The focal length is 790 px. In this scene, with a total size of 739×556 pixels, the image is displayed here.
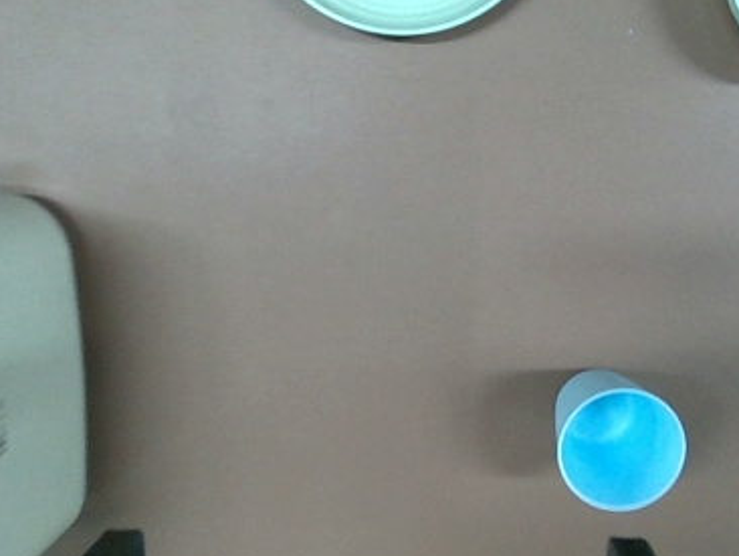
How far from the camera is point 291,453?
22.50 inches

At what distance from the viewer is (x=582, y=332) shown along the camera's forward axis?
53.7 cm

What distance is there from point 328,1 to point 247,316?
22.0 cm

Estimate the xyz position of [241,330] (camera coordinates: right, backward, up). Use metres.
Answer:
(-0.090, -0.561, -0.037)

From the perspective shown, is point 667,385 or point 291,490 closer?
point 667,385

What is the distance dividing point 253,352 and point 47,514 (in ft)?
0.546

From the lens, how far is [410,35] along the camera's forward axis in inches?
20.40

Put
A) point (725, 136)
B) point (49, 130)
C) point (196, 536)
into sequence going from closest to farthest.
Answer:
point (725, 136) → point (49, 130) → point (196, 536)

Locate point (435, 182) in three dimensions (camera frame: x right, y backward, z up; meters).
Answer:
(0.045, -0.531, 0.064)

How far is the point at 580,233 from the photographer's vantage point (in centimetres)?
52.7

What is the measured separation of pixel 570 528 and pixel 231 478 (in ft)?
0.821

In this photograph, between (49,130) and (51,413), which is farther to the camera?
(49,130)

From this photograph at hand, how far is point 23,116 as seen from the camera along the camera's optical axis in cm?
55.2

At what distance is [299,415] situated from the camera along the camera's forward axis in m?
0.566

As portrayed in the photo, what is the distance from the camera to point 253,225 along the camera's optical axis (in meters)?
0.548

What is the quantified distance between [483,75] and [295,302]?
0.201 m

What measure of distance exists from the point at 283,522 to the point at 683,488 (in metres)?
0.292

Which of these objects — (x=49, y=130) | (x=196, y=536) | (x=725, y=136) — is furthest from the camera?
(x=196, y=536)

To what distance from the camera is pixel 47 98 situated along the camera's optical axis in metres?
0.548

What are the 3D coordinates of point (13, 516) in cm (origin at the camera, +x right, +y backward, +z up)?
(-20.9, -47.4, -14.1)

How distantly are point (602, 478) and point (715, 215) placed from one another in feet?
0.632

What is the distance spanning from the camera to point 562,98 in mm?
514

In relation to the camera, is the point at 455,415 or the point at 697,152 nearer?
the point at 697,152
